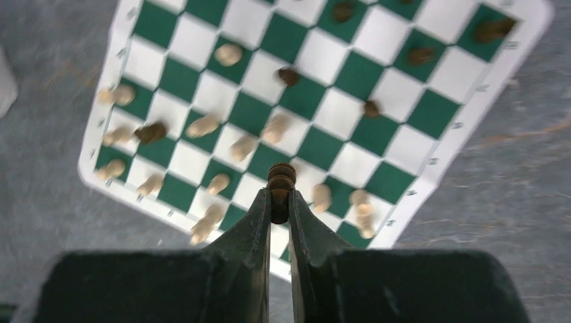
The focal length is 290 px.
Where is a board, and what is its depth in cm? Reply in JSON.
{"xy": [385, 155], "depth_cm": 27.1}
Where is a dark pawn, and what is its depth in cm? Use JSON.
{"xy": [151, 132], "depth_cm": 26.4}
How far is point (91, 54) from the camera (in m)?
0.276
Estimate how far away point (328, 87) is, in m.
0.260
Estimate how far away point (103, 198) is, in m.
0.320
